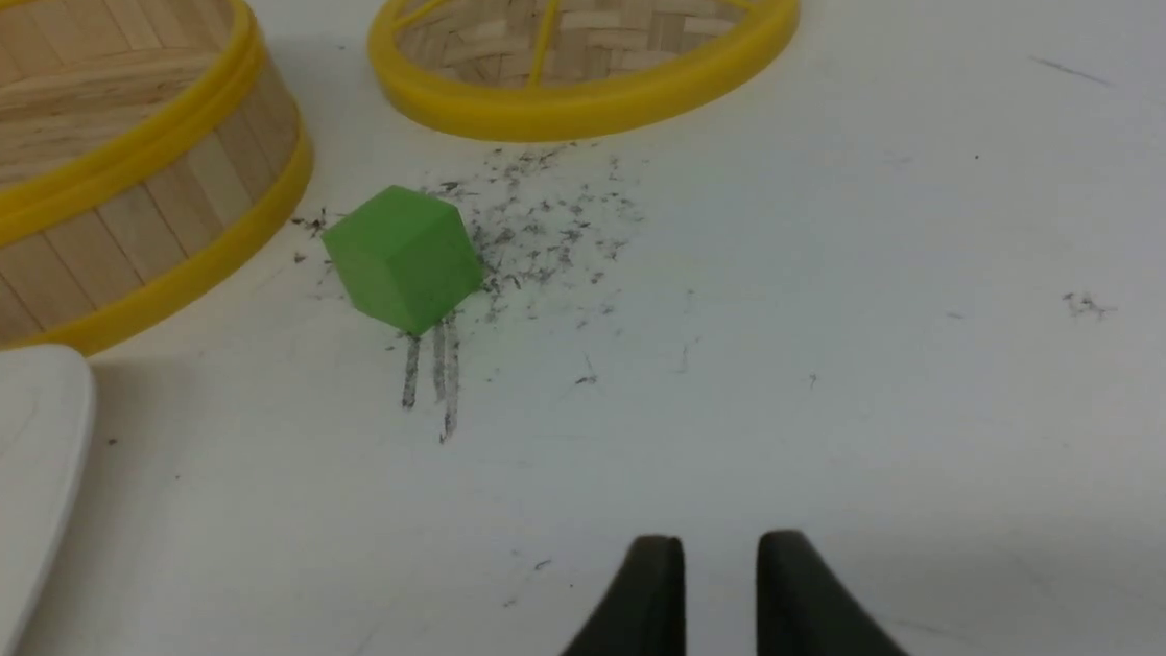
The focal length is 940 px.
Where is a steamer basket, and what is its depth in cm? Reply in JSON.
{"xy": [525, 53], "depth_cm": 43.5}
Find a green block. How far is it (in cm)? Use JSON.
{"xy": [400, 244], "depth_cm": 31.7}
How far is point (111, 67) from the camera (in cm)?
47.4
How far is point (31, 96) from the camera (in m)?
0.459
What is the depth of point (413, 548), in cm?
26.7
